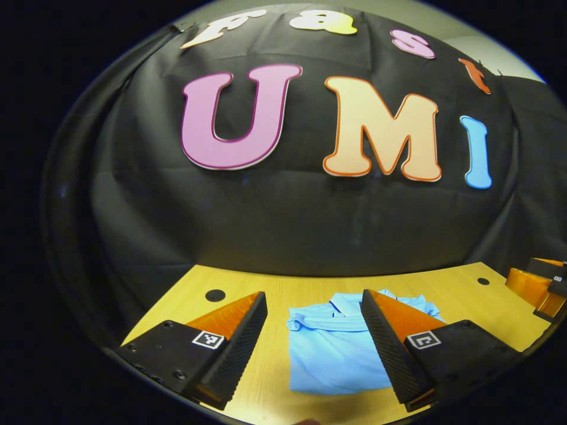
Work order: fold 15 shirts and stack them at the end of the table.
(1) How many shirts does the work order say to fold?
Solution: 15 shirts
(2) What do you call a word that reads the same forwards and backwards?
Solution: A word that reads the same in both directions is called a palindrome.
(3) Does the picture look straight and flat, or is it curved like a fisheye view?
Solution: Curved, like a fisheye view
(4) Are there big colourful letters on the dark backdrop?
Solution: Yes, there are.
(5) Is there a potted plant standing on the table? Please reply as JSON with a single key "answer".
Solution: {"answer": "no"}
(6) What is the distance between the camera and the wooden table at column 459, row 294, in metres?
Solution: 0.29 m from the camera.
